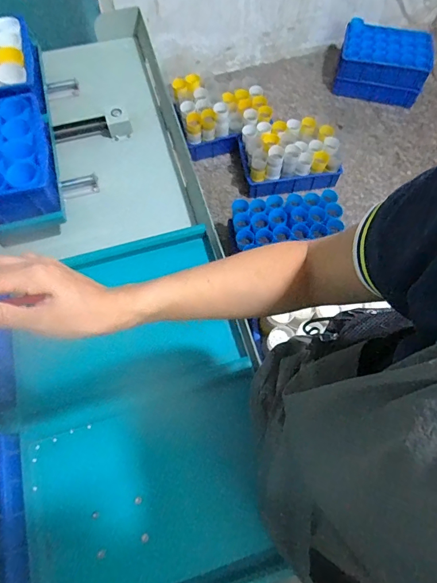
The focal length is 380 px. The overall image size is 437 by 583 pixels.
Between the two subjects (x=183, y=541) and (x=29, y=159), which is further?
(x=29, y=159)

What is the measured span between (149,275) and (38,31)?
110.7 cm

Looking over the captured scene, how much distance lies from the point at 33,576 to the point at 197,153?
4.633 feet

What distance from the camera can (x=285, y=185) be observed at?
1.522 meters

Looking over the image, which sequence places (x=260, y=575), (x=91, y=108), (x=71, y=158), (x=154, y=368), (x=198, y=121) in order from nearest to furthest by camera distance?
(x=260, y=575), (x=154, y=368), (x=71, y=158), (x=91, y=108), (x=198, y=121)

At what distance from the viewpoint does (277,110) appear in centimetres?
175.3

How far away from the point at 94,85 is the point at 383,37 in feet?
4.263

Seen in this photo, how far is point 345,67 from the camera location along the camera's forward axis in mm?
1610

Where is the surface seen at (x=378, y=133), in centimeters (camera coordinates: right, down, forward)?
(72.1, -71.2, 165.9)

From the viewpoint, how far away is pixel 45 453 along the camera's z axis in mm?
647

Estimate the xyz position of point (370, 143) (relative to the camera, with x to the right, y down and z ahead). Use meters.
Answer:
(0.674, -0.658, 1.636)

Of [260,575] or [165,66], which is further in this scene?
[165,66]

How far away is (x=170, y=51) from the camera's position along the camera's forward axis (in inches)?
63.22

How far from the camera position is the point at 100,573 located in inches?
23.02

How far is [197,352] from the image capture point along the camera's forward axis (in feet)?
2.312

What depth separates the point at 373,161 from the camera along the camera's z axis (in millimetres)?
1583

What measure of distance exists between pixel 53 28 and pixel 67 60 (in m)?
0.464

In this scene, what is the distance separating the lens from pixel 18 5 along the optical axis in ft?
4.005

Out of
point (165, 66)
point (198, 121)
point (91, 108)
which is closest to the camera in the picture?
point (91, 108)

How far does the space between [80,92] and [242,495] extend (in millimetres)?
1052

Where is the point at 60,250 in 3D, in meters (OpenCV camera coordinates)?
(-0.354, -0.093, 0.850)

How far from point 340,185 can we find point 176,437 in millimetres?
1272
